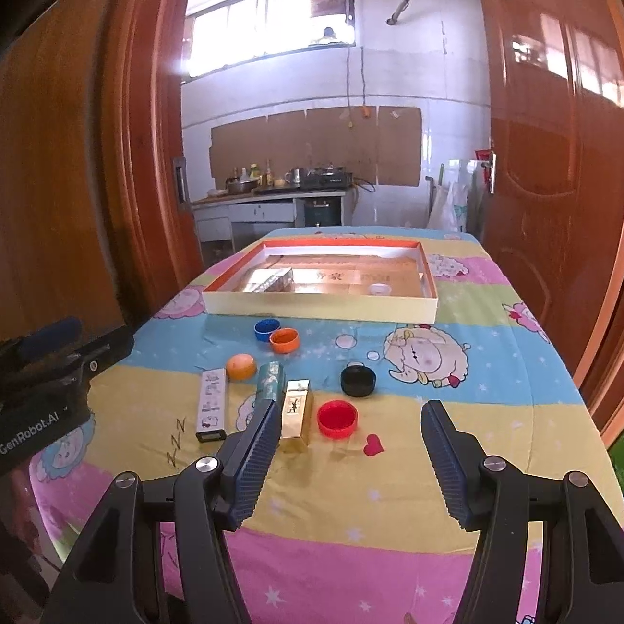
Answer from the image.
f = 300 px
The red cap @ (x=336, y=416) has a depth from the camera of 21.5 cm.
The gold box @ (x=296, y=410) has a depth from the camera of 20.7 cm.
The real-world width of the red cap @ (x=336, y=416) is close to 3.0 cm.
